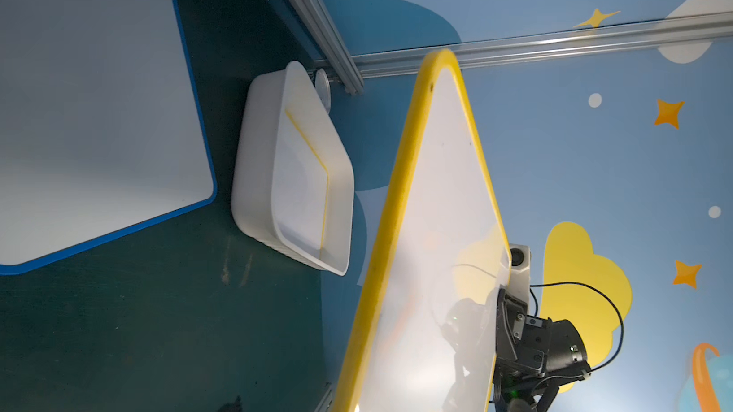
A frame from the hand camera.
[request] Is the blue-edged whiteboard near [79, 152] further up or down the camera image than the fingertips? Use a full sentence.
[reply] In the camera image, the blue-edged whiteboard near [79, 152] appears further up.
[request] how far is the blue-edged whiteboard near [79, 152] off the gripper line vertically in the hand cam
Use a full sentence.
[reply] The gripper's vertical error to the blue-edged whiteboard, expressed in its own frame, is 3.9 centimeters up.
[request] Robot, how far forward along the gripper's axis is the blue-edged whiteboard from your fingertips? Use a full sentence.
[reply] Measured along the approach axis, the fingertips are short of the blue-edged whiteboard by 15.4 centimeters.
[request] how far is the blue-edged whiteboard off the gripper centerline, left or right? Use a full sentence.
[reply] Taken left-right from the claw, the blue-edged whiteboard is located 21.1 centimeters left.
